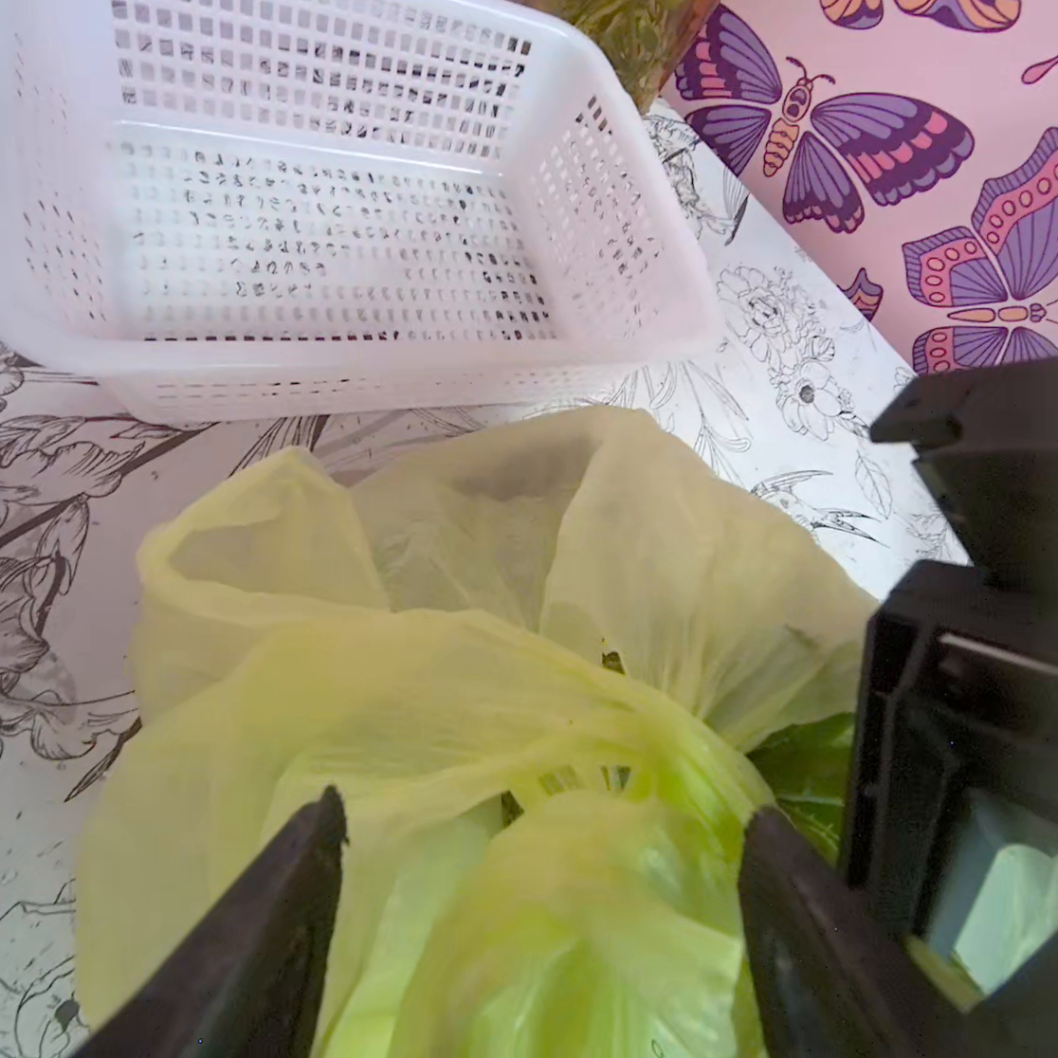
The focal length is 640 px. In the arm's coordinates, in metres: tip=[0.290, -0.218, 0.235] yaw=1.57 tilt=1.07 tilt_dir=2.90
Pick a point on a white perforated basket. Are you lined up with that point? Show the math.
White perforated basket: at (306, 177)
Where the gripper would land if it went straight down: (332, 878)
Error right in the image ~ -0.081 m
Error up in the image ~ 0.375 m
Image right, in the arm's axes = (cos(yaw), sin(yaw)) = (cos(1.57), sin(1.57)) = (0.001, 1.000)
Image up, in the arm's axes = (-sin(yaw), cos(yaw)) = (-1.000, 0.001)
Move = error right * image right + error up * image up = -0.081 * (0.001, 1.000) + 0.375 * (-1.000, 0.001) = (-0.375, -0.081) m
New position = tip + move = (0.290, -0.218) + (-0.375, -0.081) = (-0.085, -0.299) m
Distance to move = sqrt((-0.375)**2 + (-0.081)**2) = 0.384 m
Lined up (within 0.02 m)? 0.384 >= 0.02, so no
